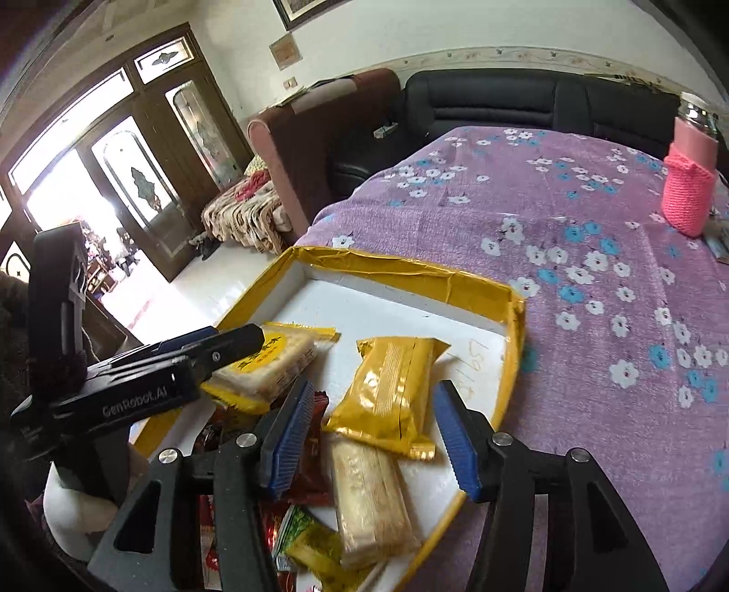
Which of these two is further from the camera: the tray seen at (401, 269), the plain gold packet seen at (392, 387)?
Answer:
The tray.
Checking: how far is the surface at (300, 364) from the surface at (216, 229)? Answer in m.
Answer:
About 2.483 m.
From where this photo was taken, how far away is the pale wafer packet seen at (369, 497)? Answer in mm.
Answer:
About 131 mm.
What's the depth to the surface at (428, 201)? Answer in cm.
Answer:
About 31.3 cm.
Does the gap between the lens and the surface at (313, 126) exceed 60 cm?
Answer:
Yes.
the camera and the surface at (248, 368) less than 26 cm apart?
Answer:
Yes.
